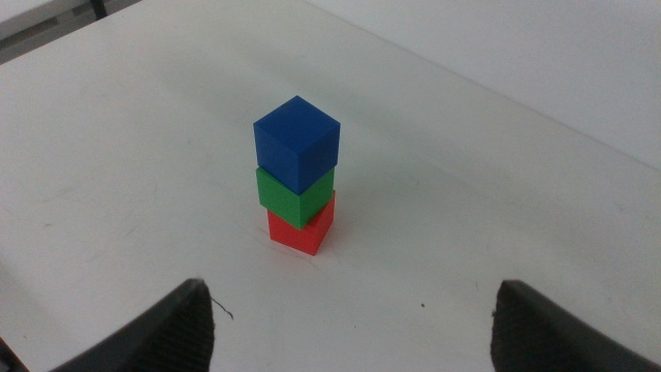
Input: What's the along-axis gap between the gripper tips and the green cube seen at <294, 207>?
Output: 27.9 cm
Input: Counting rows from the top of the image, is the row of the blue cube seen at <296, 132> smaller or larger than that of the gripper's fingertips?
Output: Smaller
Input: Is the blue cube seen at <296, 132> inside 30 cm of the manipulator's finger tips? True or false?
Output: True
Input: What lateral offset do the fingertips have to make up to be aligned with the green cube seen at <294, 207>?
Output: Left 3.9 cm
